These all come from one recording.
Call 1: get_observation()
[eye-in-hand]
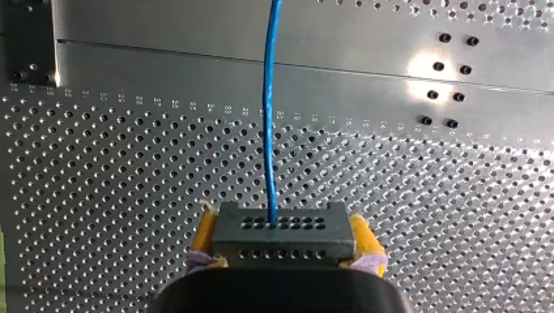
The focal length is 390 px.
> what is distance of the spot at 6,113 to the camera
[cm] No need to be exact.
45
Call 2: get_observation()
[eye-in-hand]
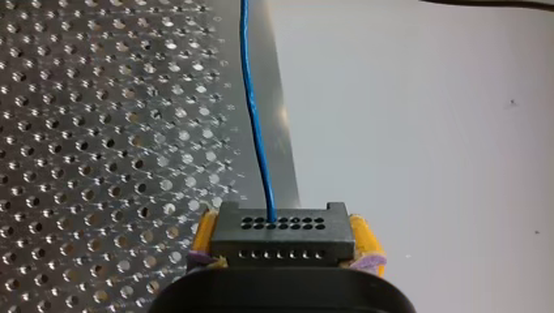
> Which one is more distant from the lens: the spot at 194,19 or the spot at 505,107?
spot at 505,107
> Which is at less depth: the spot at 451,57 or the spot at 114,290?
spot at 114,290
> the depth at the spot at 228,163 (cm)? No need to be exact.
34
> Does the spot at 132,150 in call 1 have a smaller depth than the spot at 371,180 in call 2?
no
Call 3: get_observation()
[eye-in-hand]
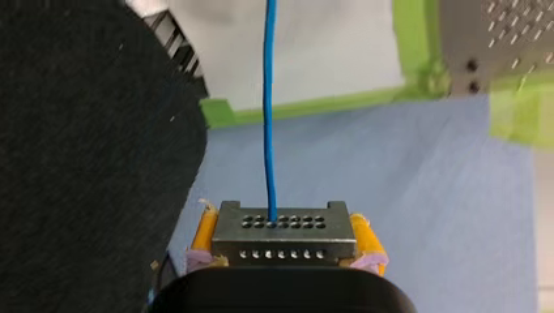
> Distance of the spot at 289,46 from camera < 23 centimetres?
no
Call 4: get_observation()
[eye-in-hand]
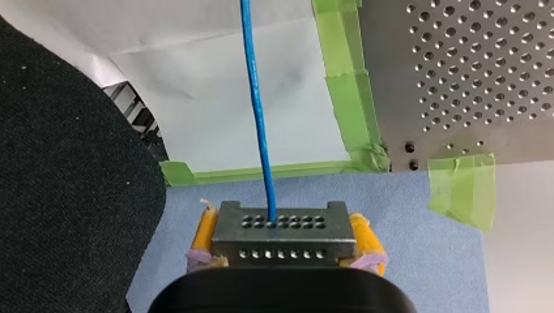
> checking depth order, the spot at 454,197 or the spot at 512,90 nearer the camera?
spot at 512,90
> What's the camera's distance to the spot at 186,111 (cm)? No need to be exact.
51
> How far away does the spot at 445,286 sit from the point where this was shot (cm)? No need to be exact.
68
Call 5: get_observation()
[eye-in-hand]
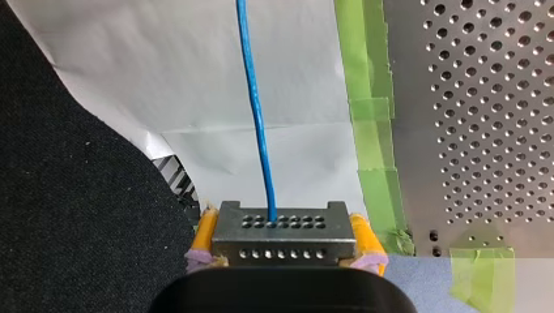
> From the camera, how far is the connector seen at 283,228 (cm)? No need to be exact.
12
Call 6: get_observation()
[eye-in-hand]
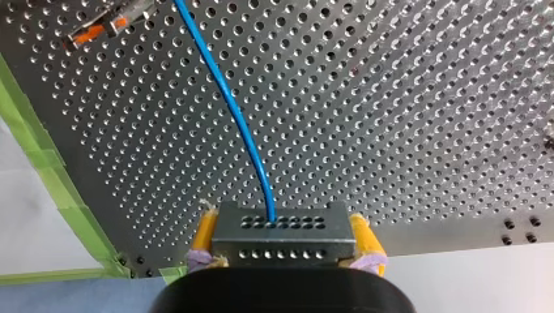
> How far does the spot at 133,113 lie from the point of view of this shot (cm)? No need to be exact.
43
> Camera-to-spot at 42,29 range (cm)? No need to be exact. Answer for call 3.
40
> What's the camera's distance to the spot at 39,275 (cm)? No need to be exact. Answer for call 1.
52
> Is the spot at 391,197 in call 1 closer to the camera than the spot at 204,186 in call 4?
yes
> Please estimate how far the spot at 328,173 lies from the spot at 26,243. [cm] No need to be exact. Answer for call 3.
45
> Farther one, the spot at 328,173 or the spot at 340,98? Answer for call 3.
spot at 328,173
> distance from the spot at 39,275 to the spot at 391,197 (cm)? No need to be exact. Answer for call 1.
46
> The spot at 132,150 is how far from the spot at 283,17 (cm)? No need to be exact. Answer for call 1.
23
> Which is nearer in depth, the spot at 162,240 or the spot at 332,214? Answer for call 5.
spot at 332,214
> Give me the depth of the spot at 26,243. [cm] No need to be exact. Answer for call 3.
34
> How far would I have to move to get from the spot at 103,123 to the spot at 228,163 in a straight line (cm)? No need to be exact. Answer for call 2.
11
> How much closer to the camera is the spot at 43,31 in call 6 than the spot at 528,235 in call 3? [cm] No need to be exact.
28
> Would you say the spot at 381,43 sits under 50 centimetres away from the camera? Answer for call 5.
yes
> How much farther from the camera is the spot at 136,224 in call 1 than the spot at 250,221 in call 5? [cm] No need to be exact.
37
